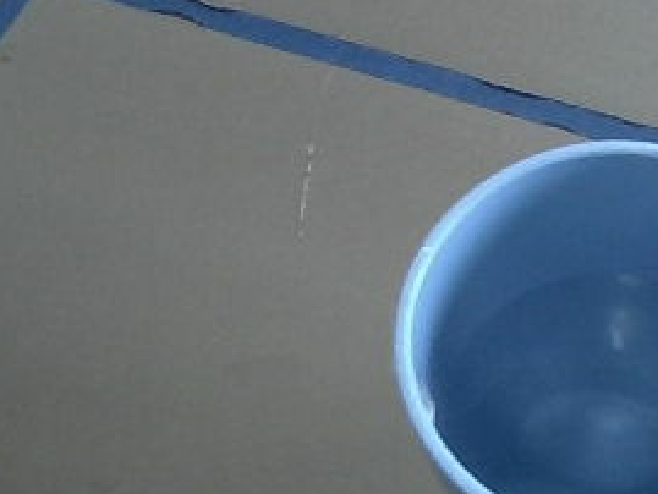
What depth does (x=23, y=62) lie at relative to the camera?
38.8cm

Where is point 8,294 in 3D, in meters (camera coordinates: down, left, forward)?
(0.014, 0.092, 0.344)

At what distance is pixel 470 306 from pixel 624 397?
2.51 inches

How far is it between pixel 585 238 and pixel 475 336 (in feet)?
0.107

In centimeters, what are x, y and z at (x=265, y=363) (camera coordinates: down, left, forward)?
(3.2, 1.7, 31.9)

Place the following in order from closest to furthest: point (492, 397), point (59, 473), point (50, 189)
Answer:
point (492, 397) → point (59, 473) → point (50, 189)

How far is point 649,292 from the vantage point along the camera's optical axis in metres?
0.247

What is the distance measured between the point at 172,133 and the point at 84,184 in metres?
0.031

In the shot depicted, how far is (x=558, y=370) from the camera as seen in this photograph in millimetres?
272

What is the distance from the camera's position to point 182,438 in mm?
311

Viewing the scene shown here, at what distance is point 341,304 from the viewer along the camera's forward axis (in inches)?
12.74

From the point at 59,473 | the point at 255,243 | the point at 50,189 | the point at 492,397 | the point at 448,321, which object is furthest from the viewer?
the point at 50,189

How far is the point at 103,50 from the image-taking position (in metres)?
0.385

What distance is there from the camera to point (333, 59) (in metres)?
0.369

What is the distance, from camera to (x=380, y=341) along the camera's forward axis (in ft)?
1.036

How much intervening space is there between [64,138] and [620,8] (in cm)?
17.9

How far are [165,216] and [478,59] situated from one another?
108 millimetres

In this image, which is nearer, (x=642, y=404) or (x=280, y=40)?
(x=642, y=404)

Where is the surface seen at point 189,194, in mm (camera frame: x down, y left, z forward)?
(-15, 41, 351)

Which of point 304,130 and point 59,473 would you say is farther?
point 304,130

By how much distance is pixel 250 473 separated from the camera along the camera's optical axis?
303mm

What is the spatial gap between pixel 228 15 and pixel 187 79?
27 millimetres

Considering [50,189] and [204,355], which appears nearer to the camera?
[204,355]
